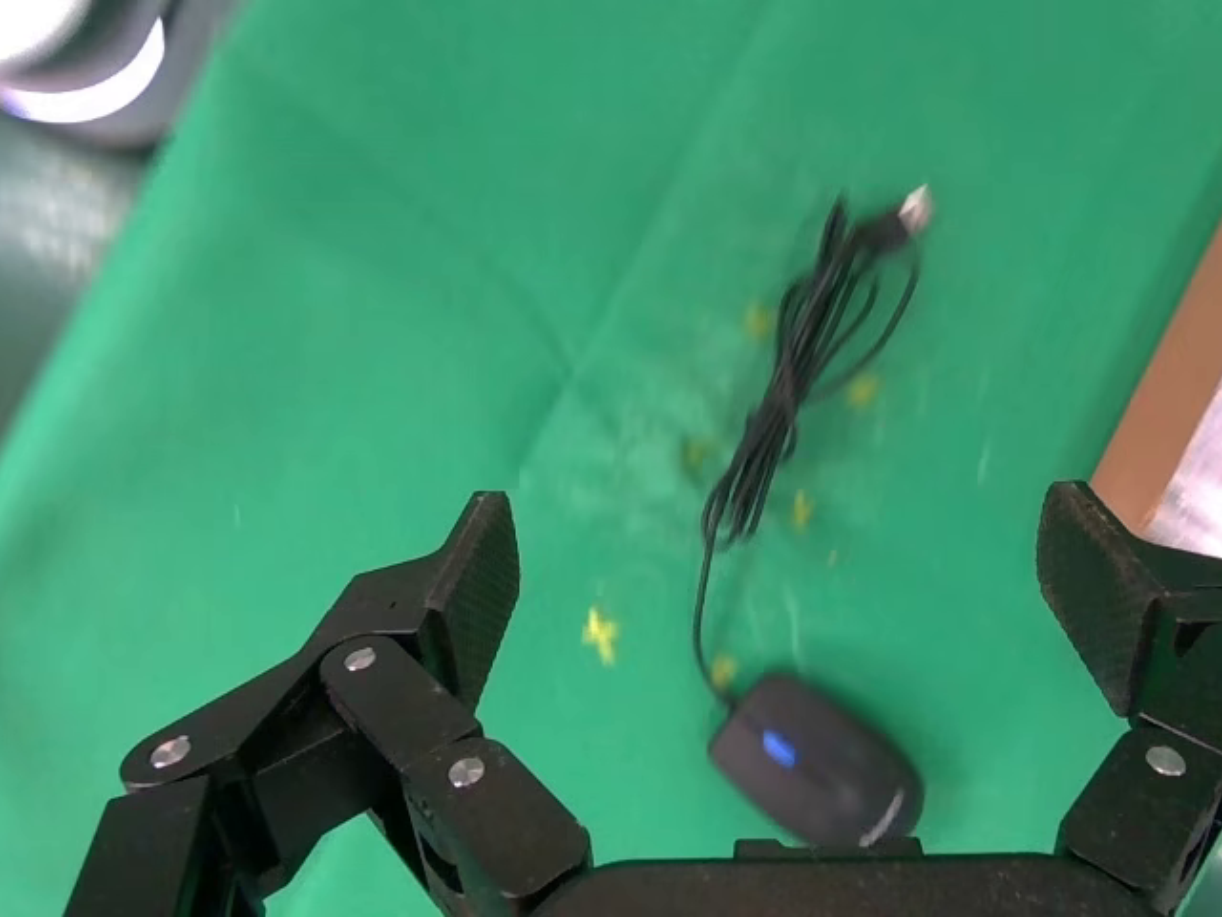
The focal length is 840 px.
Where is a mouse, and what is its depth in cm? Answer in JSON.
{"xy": [810, 763], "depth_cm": 35.5}
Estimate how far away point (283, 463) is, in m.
0.302
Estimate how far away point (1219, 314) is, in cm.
36.6
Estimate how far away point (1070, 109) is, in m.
0.356
